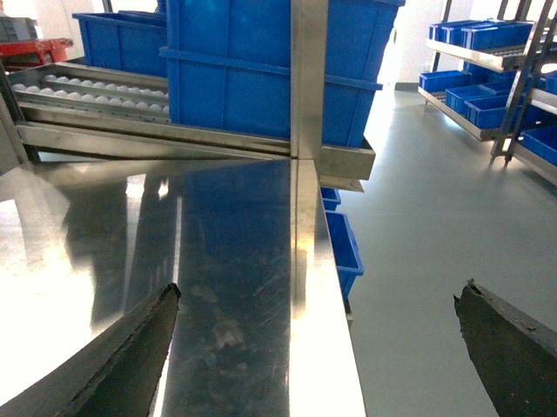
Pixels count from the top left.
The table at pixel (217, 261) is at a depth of 45.2 cm.
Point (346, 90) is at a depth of 76.0 cm.
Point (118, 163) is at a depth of 74.4 cm.
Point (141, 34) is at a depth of 112.9 cm.
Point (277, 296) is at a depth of 39.6 cm.
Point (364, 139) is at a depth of 85.8 cm.
